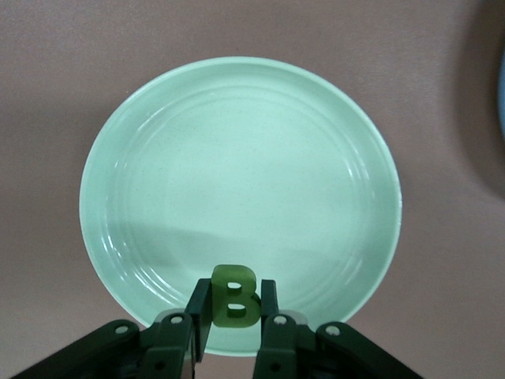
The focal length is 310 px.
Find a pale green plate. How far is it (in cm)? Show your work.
Position in the image: (237, 161)
Edge pixels: (81, 189), (400, 193)
Size in the image = sqrt((400 - 81)**2 + (193 - 189)**2) = 319 px
Real size ~ 18.9 cm
Distance from the camera = focal length * real size / size in the image = 310 * 18.9 / 319 = 18.4 cm
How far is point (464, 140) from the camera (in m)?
0.198
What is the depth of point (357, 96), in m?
0.191
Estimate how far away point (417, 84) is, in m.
0.188
